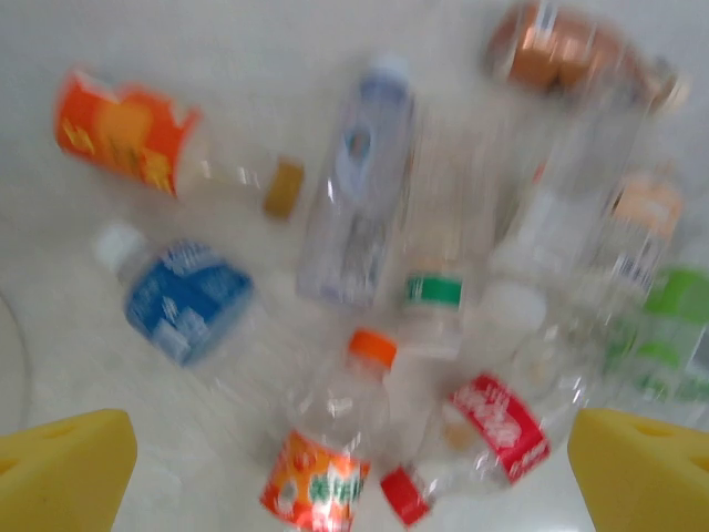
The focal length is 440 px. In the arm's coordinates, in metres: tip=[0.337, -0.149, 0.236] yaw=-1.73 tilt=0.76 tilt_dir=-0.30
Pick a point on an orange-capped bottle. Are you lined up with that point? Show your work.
Orange-capped bottle: at (332, 443)
Spot straight below the gripper: (311, 412)
Offset right in the picture ≈ 0.011 m
Offset up in the picture ≈ -0.017 m
Picture right, in the arm's axes = (cos(yaw), sin(yaw)) = (cos(-1.73), sin(-1.73)) = (-0.159, -0.987)
Picture up, in the arm's axes = (-sin(yaw), cos(yaw)) = (0.987, -0.159)
Move = offset right × picture right + offset up × picture up = 0.011 × (-0.159, -0.987) + (-0.017) × (0.987, -0.159) = (-0.019, -0.008) m
Goal = tip + move = (0.337, -0.149) + (-0.019, -0.008) = (0.318, -0.157) m
Length of the move = √((-0.019)² + (-0.008)²) = 0.021 m
Lined up (within 0.02 m)? 0.021 ≥ 0.02, so no
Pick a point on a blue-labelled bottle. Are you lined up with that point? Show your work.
Blue-labelled bottle: at (183, 299)
Spot straight below the gripper: (311, 412)
Offset right in the picture ≈ -0.072 m
Offset up in the picture ≈ 0.059 m
Picture right, in the arm's axes = (cos(yaw), sin(yaw)) = (cos(-1.73), sin(-1.73)) = (-0.159, -0.987)
Picture up, in the arm's axes = (-sin(yaw), cos(yaw)) = (0.987, -0.159)
Move = offset right × picture right + offset up × picture up = -0.072 × (-0.159, -0.987) + 0.059 × (0.987, -0.159) = (0.070, 0.062) m
Goal = tip + move = (0.337, -0.149) + (0.070, 0.062) = (0.407, -0.087) m
Length of the move = √(0.070² + 0.062²) = 0.094 m
Lined up (within 0.02 m)? 0.094 ≥ 0.02, so no
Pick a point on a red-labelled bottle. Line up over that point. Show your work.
Red-labelled bottle: at (489, 431)
Spot straight below the gripper: (311, 412)
Offset right in the picture ≈ 0.099 m
Offset up in the picture ≈ -0.010 m
Picture right, in the arm's axes = (cos(yaw), sin(yaw)) = (cos(-1.73), sin(-1.73)) = (-0.159, -0.987)
Picture up, in the arm's axes = (-sin(yaw), cos(yaw)) = (0.987, -0.159)
Move = offset right × picture right + offset up × picture up = 0.099 × (-0.159, -0.987) + (-0.010) × (0.987, -0.159) = (-0.026, -0.096) m
Goal = tip + move = (0.337, -0.149) + (-0.026, -0.096) = (0.311, -0.245) m
Length of the move = √((-0.026)² + (-0.096)²) = 0.099 m
Lined up before moving (within 0.02 m)? 0.099 ≥ 0.02, so no
